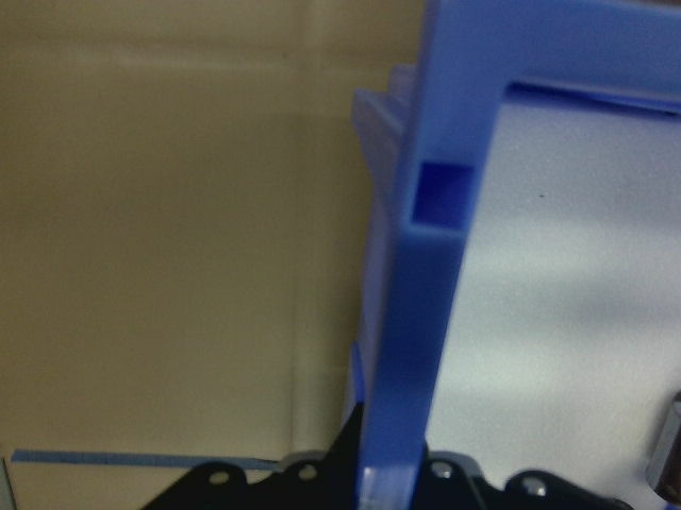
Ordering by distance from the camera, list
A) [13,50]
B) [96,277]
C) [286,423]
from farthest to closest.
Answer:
[286,423] → [96,277] → [13,50]

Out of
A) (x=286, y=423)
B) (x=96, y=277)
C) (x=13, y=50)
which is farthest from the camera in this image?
(x=286, y=423)

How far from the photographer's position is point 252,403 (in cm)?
29.9

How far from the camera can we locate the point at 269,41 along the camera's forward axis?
22.9 centimetres

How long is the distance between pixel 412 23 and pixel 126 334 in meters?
0.224

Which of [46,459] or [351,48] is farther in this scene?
[46,459]

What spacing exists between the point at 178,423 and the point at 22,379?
9.3cm

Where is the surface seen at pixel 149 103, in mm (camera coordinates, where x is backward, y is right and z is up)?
(-236, -94, 72)

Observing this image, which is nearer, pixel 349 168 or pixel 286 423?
pixel 349 168

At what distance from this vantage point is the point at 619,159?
0.184m

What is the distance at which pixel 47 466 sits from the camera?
310 mm

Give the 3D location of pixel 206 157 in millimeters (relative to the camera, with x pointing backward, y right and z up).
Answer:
(-246, -69, 48)

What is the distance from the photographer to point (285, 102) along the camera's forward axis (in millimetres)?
238

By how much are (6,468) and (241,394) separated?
0.160 metres

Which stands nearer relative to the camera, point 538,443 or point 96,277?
point 538,443

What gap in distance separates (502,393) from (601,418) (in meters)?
0.049

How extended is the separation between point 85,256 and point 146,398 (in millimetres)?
96

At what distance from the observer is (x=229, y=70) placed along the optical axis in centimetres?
23.3

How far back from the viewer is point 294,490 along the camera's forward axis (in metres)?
0.110

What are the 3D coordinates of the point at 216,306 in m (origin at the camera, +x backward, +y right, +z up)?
(-0.274, -0.072, -0.029)

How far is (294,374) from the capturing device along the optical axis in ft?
0.959

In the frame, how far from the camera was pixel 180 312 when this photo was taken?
27.5 centimetres

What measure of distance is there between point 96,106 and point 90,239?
6.9cm
